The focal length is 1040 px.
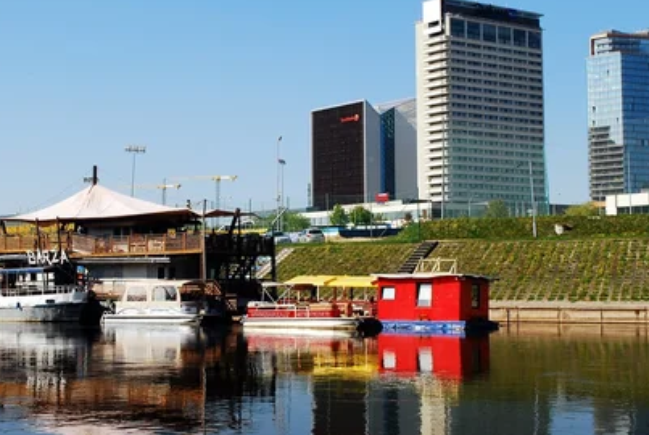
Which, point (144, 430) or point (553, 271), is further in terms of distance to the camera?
point (553, 271)

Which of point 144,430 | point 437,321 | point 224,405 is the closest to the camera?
point 144,430

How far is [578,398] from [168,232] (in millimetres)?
47154

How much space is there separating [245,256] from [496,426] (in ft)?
165

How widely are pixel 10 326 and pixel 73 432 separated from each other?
1853 inches

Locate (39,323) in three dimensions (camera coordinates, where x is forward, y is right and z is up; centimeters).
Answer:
(6933, -1920, -712)

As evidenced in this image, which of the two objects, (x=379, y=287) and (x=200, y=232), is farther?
(x=200, y=232)

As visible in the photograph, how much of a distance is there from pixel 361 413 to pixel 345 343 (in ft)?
76.4

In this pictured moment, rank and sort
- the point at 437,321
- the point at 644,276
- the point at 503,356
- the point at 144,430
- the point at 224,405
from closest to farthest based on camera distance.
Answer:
the point at 144,430
the point at 224,405
the point at 503,356
the point at 437,321
the point at 644,276

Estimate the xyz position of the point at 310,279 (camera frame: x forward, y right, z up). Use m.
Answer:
(64.11, -0.90, -3.81)

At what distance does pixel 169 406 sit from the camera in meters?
29.6

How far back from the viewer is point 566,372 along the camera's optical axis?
3842 centimetres

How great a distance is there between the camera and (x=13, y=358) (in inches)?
1815

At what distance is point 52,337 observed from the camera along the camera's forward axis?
59.4 meters

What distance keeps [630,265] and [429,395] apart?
44919 mm

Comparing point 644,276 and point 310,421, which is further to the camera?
point 644,276

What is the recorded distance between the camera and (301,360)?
1712 inches

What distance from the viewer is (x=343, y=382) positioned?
35.1m

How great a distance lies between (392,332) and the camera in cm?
5768

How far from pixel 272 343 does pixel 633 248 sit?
114 feet

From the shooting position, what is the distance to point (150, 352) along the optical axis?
157 feet

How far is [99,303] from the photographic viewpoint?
7065 centimetres

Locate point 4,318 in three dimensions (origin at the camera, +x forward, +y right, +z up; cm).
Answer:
(7153, -2232, -703)
